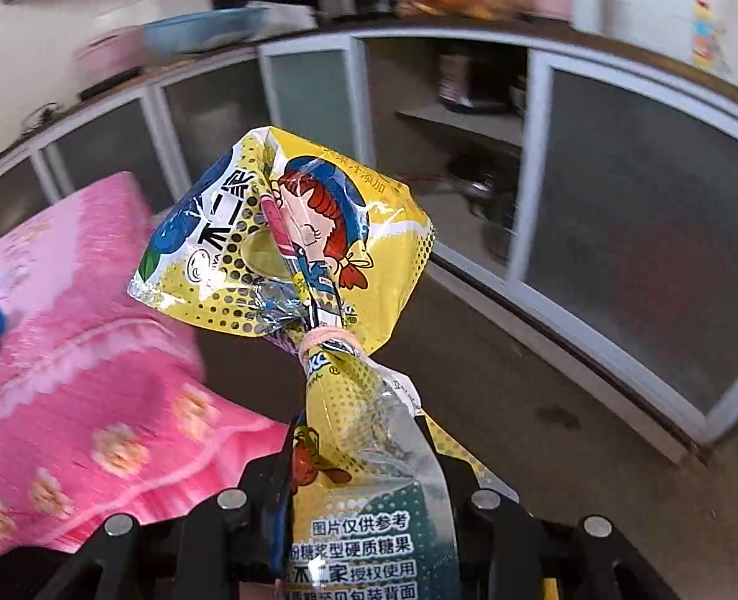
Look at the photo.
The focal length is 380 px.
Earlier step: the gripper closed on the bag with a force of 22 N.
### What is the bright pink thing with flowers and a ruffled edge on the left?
It is a pink floral cloth draped over something.

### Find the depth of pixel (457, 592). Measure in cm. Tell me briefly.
The camera is 5.8 centimetres from pixel (457, 592).

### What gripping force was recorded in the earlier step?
22 N

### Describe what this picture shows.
A gripper holds a yellow candy bag tied with a pink band, in a room with a pink floral cloth on the left and a row of low cabinets with sliding doors behind.

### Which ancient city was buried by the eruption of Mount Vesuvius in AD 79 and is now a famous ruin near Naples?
The city was Pompeii.

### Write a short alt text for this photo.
A tied yellow candy bag with a cartoon girl on it, held up by a black gripper in front of low cabinets.

